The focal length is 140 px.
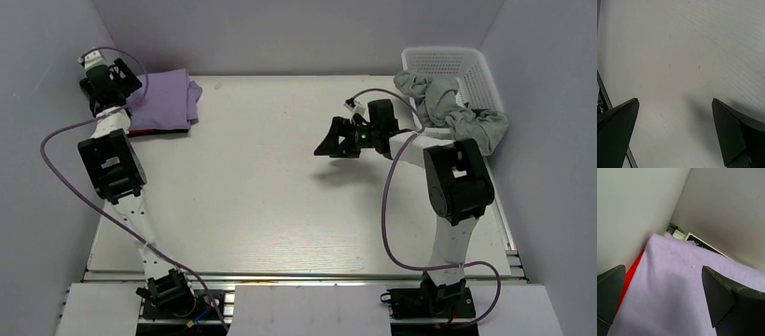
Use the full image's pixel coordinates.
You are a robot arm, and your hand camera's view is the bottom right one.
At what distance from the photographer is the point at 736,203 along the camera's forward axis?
21.6 cm

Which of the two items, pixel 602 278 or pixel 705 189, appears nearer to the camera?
pixel 602 278

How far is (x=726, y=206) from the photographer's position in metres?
0.228

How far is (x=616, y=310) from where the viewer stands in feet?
0.395

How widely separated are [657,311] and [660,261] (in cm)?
6.8

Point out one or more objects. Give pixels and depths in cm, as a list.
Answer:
- red t-shirt (630, 276): 19.9 cm

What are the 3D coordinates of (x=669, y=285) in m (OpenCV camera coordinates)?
(-0.016, 0.048, 0.194)

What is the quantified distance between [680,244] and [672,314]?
10.4 cm

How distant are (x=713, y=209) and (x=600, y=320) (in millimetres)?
224

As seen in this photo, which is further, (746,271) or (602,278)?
(746,271)

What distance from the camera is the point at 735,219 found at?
0.240m

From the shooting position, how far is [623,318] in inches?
6.41

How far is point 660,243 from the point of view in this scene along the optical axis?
8.26 inches

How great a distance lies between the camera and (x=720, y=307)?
3.86 inches

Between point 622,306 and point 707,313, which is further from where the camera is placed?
point 707,313

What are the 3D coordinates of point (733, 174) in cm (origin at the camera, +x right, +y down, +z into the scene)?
(6.8, -10.1, 18.5)

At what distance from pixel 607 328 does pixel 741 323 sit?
0.098 meters

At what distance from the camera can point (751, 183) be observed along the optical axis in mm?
187
